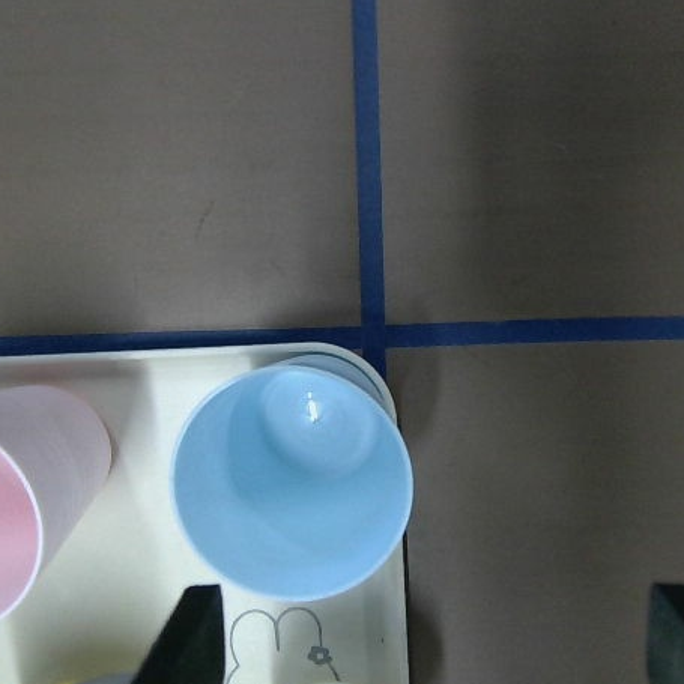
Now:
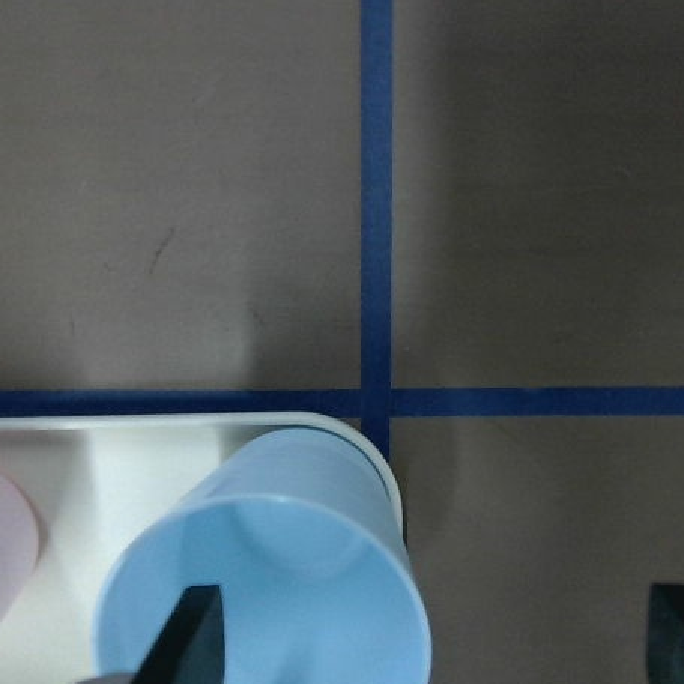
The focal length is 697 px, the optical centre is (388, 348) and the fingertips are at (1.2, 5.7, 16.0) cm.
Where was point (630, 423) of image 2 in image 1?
[577, 347]
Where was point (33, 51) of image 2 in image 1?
[105, 67]
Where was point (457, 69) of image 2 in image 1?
[427, 72]
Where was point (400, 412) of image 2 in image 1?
[393, 344]
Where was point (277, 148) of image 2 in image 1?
[291, 137]
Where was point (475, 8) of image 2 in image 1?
[439, 25]
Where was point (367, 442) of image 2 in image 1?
[368, 365]
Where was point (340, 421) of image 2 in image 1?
[347, 350]
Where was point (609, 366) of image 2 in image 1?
[558, 302]
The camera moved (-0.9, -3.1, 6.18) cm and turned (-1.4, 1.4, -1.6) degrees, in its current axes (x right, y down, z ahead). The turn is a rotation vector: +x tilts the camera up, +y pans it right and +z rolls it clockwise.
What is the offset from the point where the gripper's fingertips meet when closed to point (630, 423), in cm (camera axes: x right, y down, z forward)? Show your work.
Match in image 1: (577, 347)
Lens distortion: small
Corrected for the turn = (577, 347) rotated by (1.4, -1.4, 1.6) degrees = (559, 335)
Parallax in y = 335 - 423 = -88 px
Pixels from centre = 335 - 348 = -13 px
Depth = (focal length * move down - pixels from centre * move ahead) / parallax = (697 * (-3.1) - (-13) * 6.18) / (-88) = (-2160.7 - (-80.34)) / (-88) = -2080.36 / (-88) = 23.6 cm
Right of the camera = (x - centre x) * depth / focal length = (630 - 388) * 23.6 / 697 = 8.2 cm
Down from the camera = (y - centre y) * depth / focal length = (423 - 348) * 23.6 / 697 = 2.5 cm
Offset = (right, down, depth) - fingertips = (8.2, 2.5, 23.6) - (1.2, 5.7, 16.0) = (7.0, -3.2, 7.6) cm
Between the fingers? no
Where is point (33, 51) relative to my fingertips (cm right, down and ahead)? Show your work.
Match in image 1: (105, 67)
Lens distortion: small
Corrected for the turn = (105, 67) rotated by (1.4, -1.4, 1.6) degrees = (90, 36)
Parallax in x = 90 - 33 = 57 px
Pixels from centre = 90 - 388 = -298 px
Depth = (focal length * move right - pixels from centre * move ahead) / parallax = (697 * (-0.9) - (-298) * 6.18) / 57 = (-627.3 - (-1841.64)) / 57 = 1214.34 / 57 = 21.3 cm
Right of the camera = (x - centre x) * depth / focal length = (33 - 388) * 21.3 / 697 = -10.8 cm
Down from the camera = (y - centre y) * depth / focal length = (51 - 348) * 21.3 / 697 = -9.1 cm
Offset = (right, down, depth) - fingertips = (-10.8, -9.1, 21.3) - (1.2, 5.7, 16.0) = (-12.0, -14.8, 5.3) cm
Between the fingers? no
